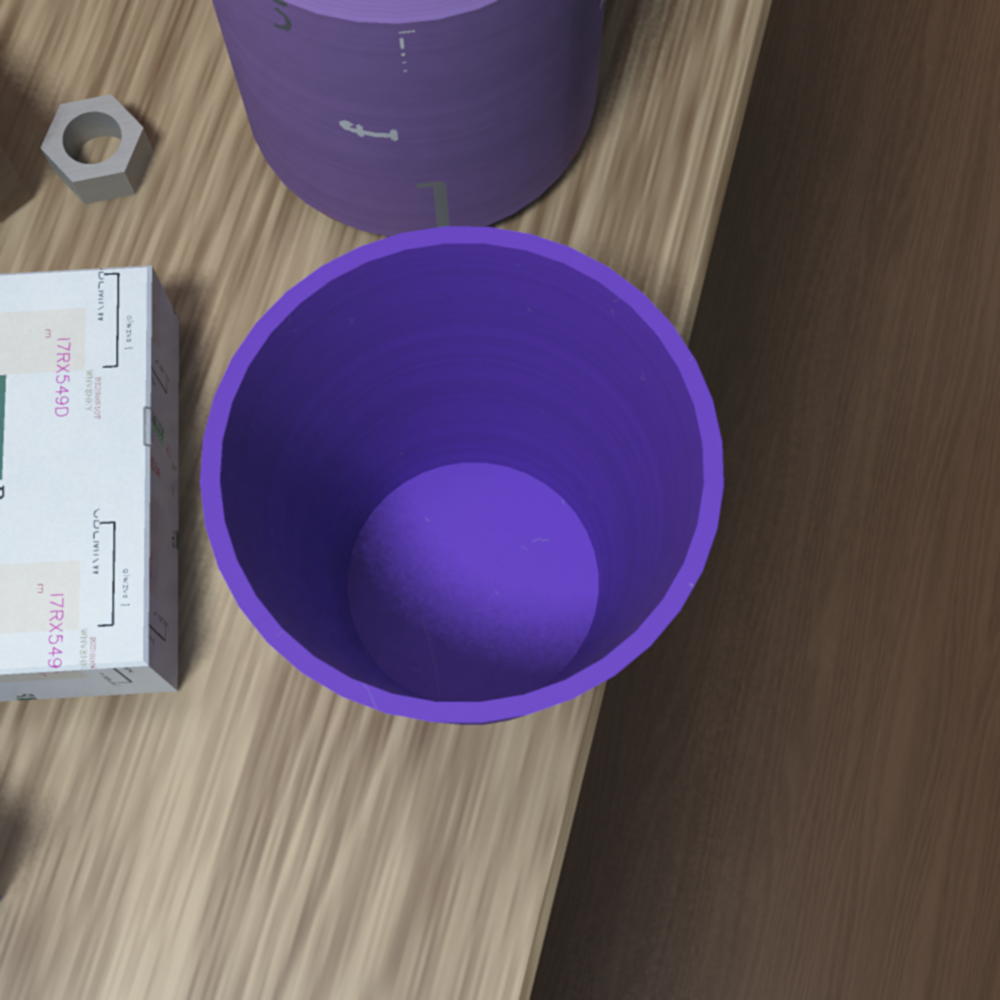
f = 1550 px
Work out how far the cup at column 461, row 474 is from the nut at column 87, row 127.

115 millimeters.

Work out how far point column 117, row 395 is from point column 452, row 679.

85 millimeters.

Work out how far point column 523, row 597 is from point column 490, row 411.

39 millimeters.

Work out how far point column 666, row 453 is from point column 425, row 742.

84 millimeters.

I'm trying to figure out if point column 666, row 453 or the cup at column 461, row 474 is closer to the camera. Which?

Point column 666, row 453.

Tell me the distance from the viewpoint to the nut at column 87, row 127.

339 millimeters.

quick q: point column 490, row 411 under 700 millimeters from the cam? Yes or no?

Yes.

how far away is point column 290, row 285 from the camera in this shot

333 millimeters.

